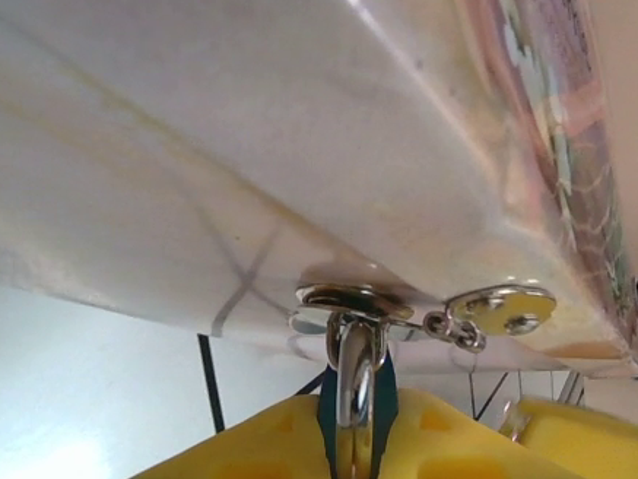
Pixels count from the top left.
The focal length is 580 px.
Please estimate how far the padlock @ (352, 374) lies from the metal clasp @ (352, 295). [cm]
About 1.3 centimetres.

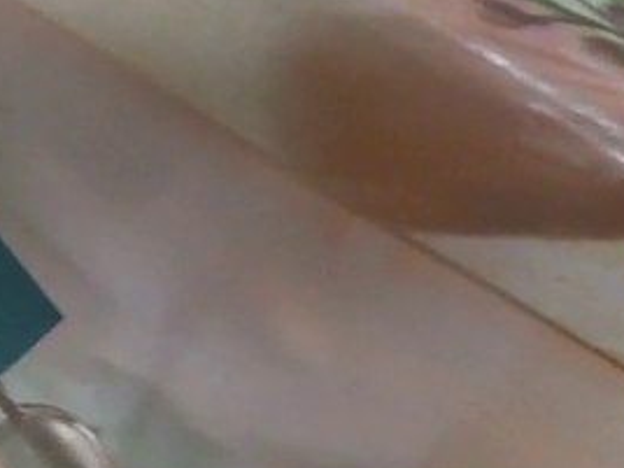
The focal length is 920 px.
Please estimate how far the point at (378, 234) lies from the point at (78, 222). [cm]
About 3.1 centimetres.

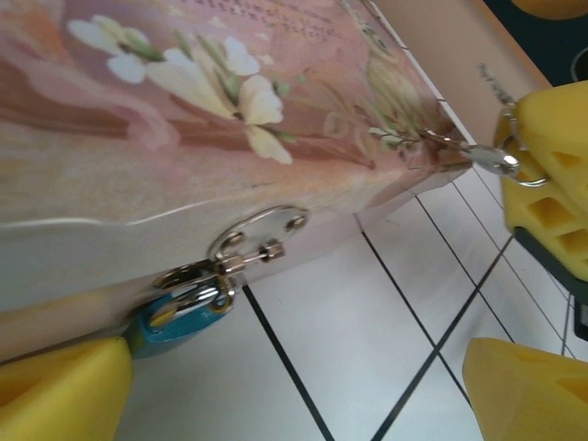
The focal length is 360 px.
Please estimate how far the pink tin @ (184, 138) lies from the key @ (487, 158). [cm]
About 8.9 centimetres.

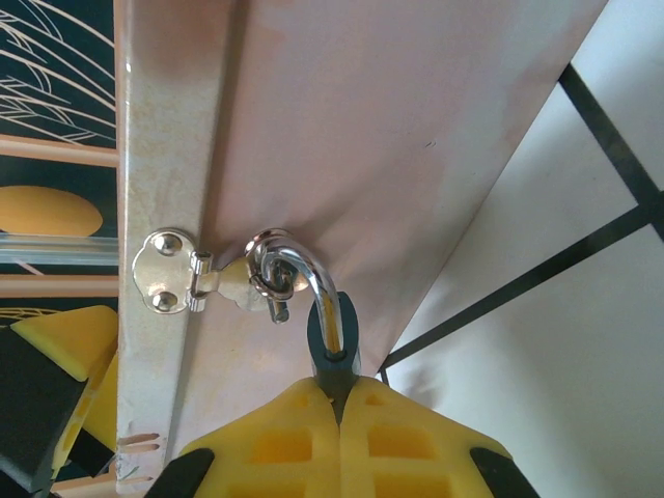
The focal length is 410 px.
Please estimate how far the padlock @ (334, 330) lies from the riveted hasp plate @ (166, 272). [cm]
About 3.7 centimetres.

